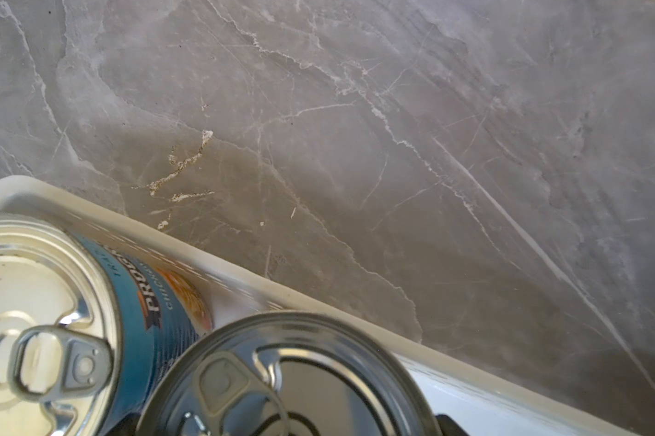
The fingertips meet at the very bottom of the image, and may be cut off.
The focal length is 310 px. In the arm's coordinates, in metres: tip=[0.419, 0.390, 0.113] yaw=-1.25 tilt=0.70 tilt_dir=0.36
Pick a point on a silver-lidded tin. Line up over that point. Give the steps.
Silver-lidded tin: at (275, 430)
Where the gripper would land: (283, 431)
Error right in the picture ≈ -0.002 m
Error up in the picture ≈ 0.005 m
Picture right, in the arm's axes = (cos(yaw), sin(yaw)) = (cos(-1.25), sin(-1.25)) = (0.315, -0.949)
Picture up, in the arm's axes = (-sin(yaw), cos(yaw)) = (0.949, 0.315)
Move = error right × picture right + error up × picture up = -0.002 × (0.315, -0.949) + 0.005 × (0.949, 0.315) = (0.004, 0.003) m
New position = tip + move = (0.419, 0.390) + (0.004, 0.003) = (0.423, 0.393) m
Distance to move = √(0.004² + 0.003²) = 0.005 m
Lined up before moving (within 0.02 m)? 0.005 < 0.02, so yes
